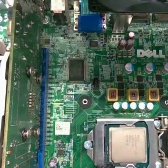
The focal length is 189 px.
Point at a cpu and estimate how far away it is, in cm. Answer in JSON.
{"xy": [127, 143], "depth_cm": 16.2}
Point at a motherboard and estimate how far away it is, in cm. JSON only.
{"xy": [98, 108], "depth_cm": 17.1}
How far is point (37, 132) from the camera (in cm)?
14.0
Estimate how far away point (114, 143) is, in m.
0.16
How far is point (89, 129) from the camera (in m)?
0.17
